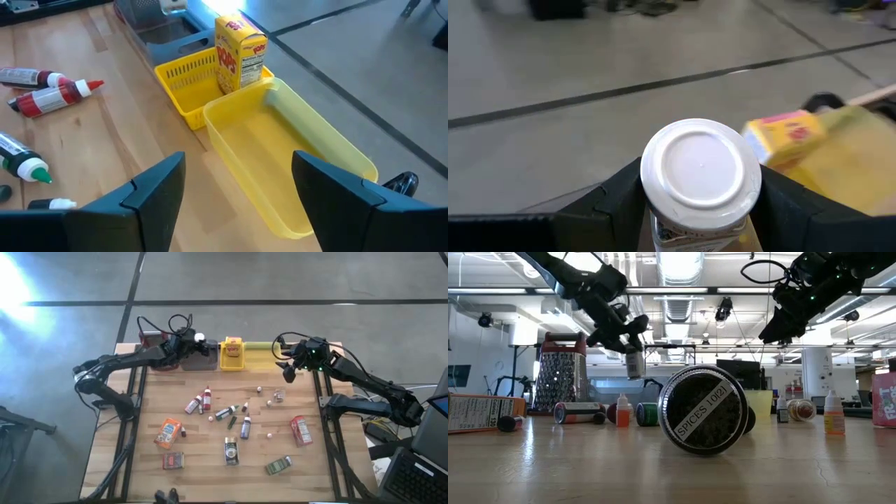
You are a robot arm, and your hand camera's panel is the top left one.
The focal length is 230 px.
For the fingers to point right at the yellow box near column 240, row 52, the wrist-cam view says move up.
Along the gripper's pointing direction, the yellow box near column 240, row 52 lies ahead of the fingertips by 8 inches.
